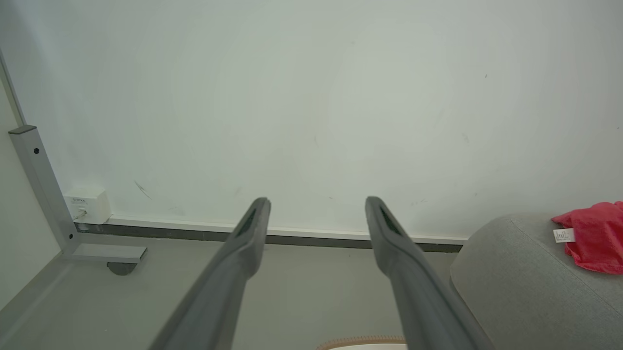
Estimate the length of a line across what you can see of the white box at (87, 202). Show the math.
True span ~ 10.2 cm
Edges: (87, 187), (87, 223)
Span in pixels = 223 - 187 = 36 px
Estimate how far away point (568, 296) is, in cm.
37.4
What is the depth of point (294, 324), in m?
0.57
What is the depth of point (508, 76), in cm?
58.8
